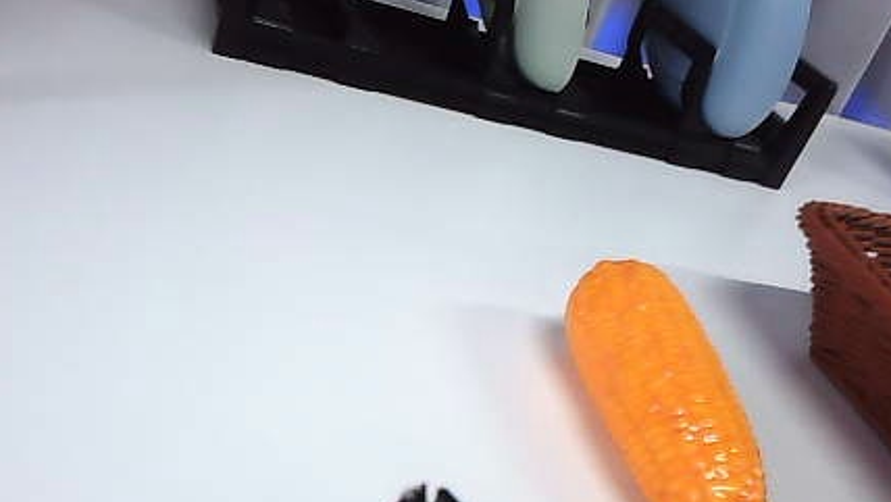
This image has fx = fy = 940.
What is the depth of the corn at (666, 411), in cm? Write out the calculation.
Actual size ≈ 4.7 cm
Edges: (610, 443), (729, 378)
Size in the image = √((729 - 610)² + (443 - 378)²) = 136 px
Depth = focal length × actual size / size in the image = 940 × 4.7 / 136 = 32.5 cm
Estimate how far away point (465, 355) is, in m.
0.372
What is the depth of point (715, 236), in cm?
56.1
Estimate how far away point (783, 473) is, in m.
0.377
